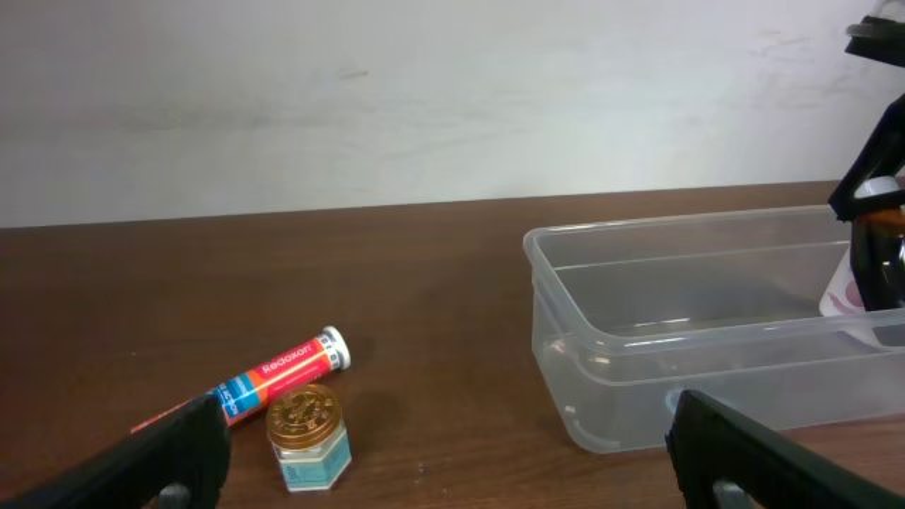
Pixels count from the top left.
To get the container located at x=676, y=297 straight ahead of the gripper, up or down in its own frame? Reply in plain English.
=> Move the gripper down.
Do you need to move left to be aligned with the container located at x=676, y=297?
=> No.
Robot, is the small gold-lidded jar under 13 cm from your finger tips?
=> No.
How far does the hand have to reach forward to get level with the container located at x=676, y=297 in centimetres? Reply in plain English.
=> 25.1 cm or so.
